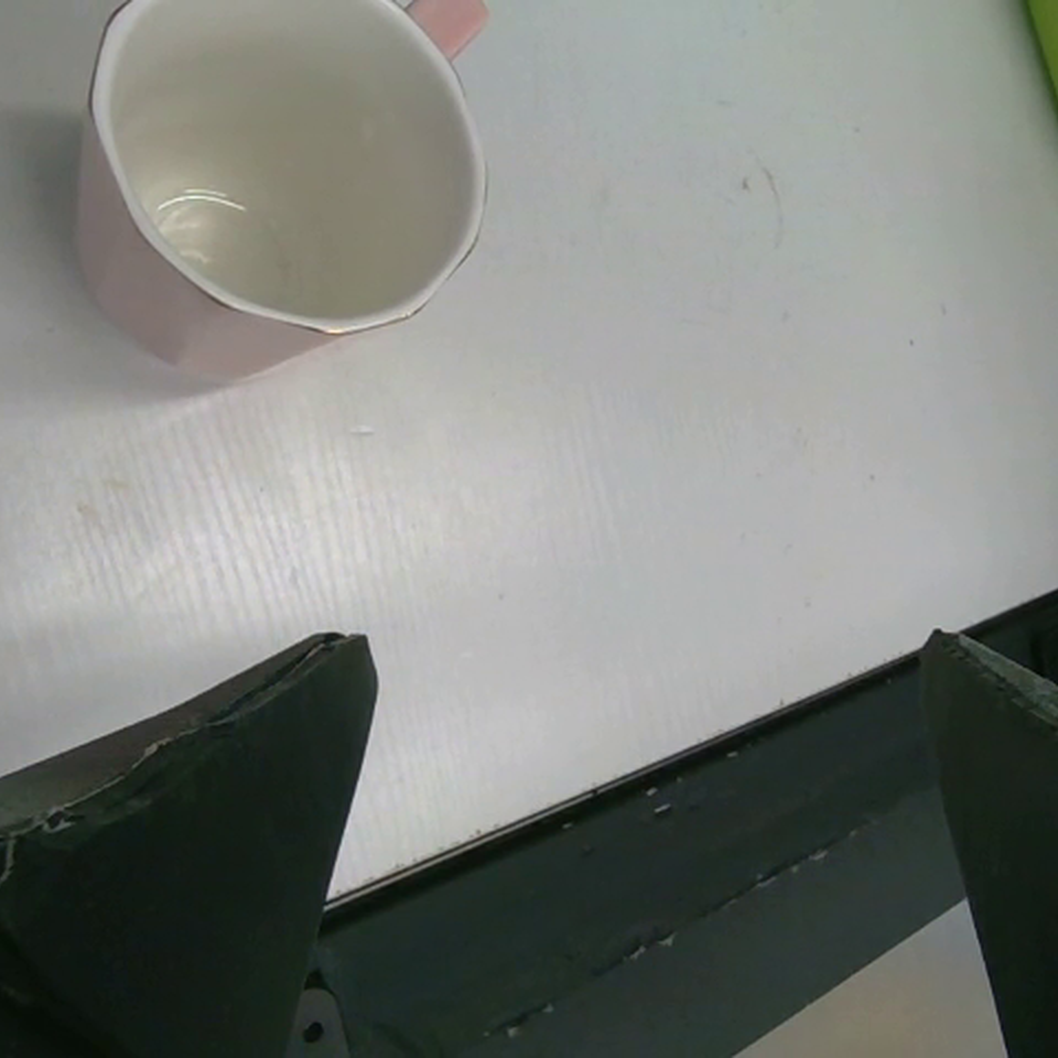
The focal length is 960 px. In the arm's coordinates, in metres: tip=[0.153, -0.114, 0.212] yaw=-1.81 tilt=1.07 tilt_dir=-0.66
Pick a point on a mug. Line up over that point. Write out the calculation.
Mug: pixel (278, 214)
Going straight down, the gripper lands at: (286, 621)
Gap right in the image ≈ -0.008 m
Gap up in the image ≈ 0.128 m
Image right, in the arm's axes = (cos(yaw), sin(yaw)) = (cos(-1.81), sin(-1.81)) = (-0.237, -0.972)
Image up, in the arm's axes = (-sin(yaw), cos(yaw)) = (0.972, -0.237)
Move = gap right * image right + gap up * image up = -0.008 * (-0.237, -0.972) + 0.128 * (0.972, -0.237) = (0.126, -0.023) m
New position = tip + move = (0.153, -0.114) + (0.126, -0.023) = (0.279, -0.137) m
Length of the move = sqrt(0.126^2 + (-0.023)^2) = 0.128 m
Lined up before moving (within 0.02 m)? 0.128 >= 0.02, so no
